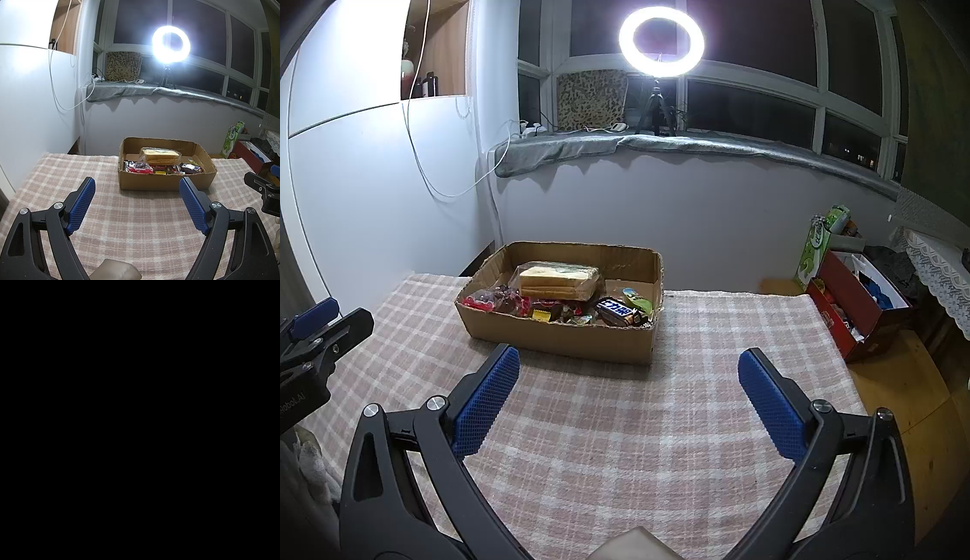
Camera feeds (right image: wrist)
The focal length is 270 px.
1. How far back from the lens is the dark chocolate bar @ (619, 311)? Roughly is fine. Tell me briefly.
Roughly 32 cm.
2. What distance separates the green bag @ (819, 245) from the camera? Roughly is fine. Tell me briefly.
69 cm from the camera.
3. Could you estimate how far the checked tablecloth @ (667, 409) is from the camera? Roughly is fine. Tell me briefly.
24 cm or so.
4. What depth would a depth sensor at the camera report for the low cardboard box @ (564, 338)? Roughly is fine. Tell me briefly.
Its depth is about 27 cm.
5. Is point (737, 154) nearer than 35 cm to the camera or not? Reply YES or NO.
NO
